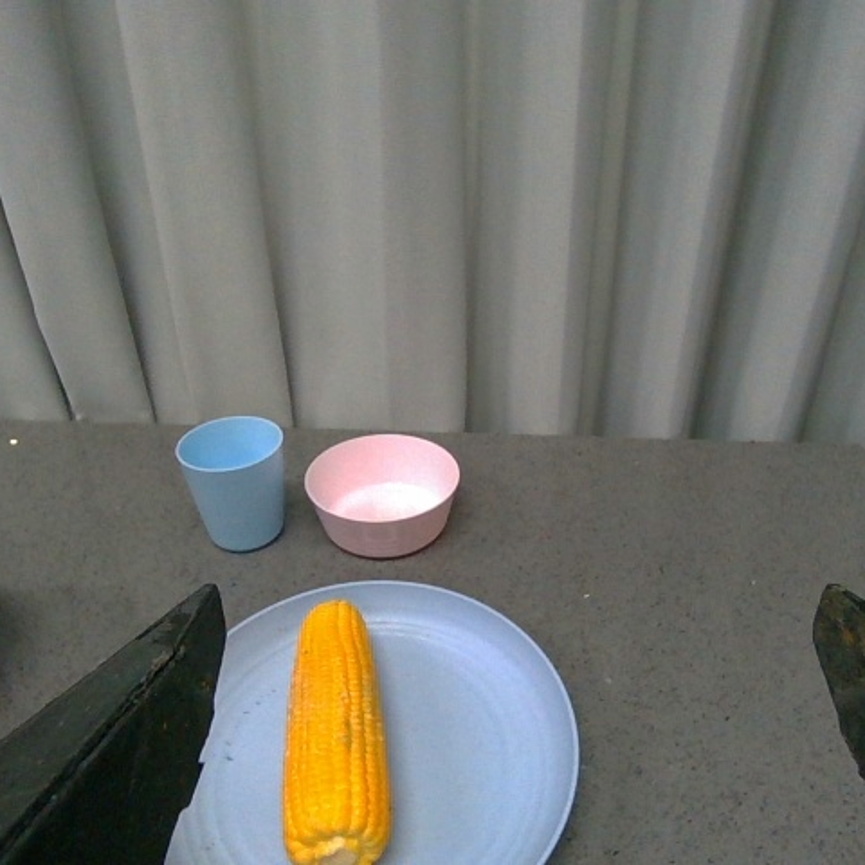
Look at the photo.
Q: What's the forward offset of the corn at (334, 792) from the fingertips along the tool axis?
A: Around 0.125 m
Q: Sideways distance, fingertips to the corn?
A: Left 0.059 m
